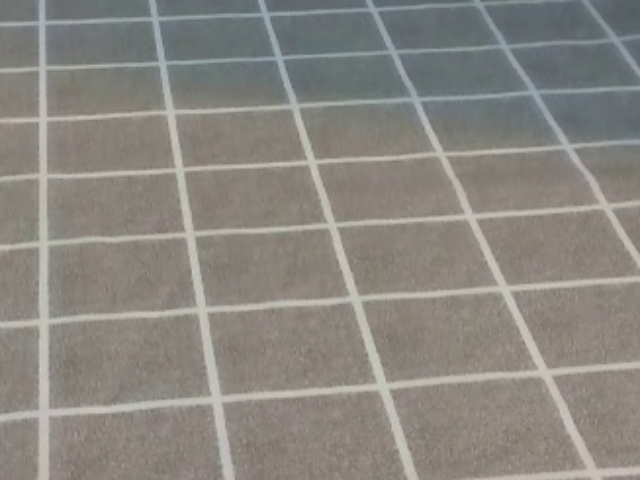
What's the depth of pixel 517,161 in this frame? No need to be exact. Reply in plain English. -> The distance from the camera to pixel 517,161 is 46cm.
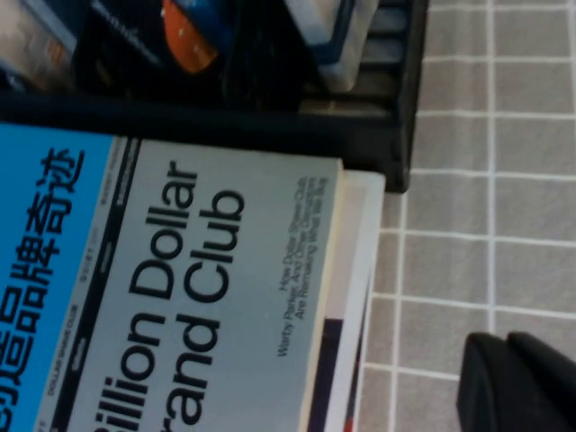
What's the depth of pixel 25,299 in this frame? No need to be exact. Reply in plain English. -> The distance from the camera to pixel 25,299 is 29cm.
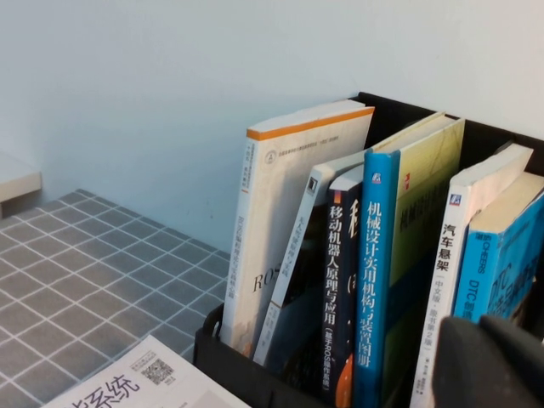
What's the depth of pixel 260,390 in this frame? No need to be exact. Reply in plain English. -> The distance from the camera to pixel 260,390 is 43cm.
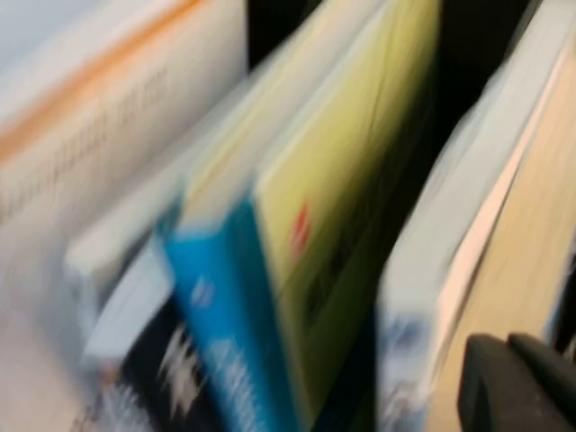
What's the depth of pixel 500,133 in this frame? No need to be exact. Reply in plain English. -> The distance from the camera to pixel 500,133 is 18cm.
